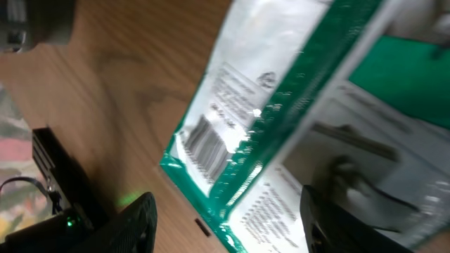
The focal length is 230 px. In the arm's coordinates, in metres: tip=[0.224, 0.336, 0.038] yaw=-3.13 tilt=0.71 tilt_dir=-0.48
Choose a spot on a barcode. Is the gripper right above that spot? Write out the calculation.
Barcode: pixel (205, 147)
Going straight down, the gripper lands at: (265, 182)
Error right in the image ≈ -0.048 m
Error up in the image ≈ 0.014 m
Image right, in the arm's axes = (cos(yaw), sin(yaw)) = (cos(-3.13), sin(-3.13)) = (-1.000, -0.012)
Image up, in the arm's axes = (-sin(yaw), cos(yaw)) = (0.012, -1.000)
Move = error right × image right + error up × image up = -0.048 × (-1.000, -0.012) + 0.014 × (0.012, -1.000) = (0.048, -0.013) m
New position = tip + move = (0.224, 0.336) + (0.048, -0.013) = (0.272, 0.323) m
Distance to move = √(0.048² + (-0.013)²) = 0.050 m
Lined up (within 0.02 m)? 0.050 ≥ 0.02, so no
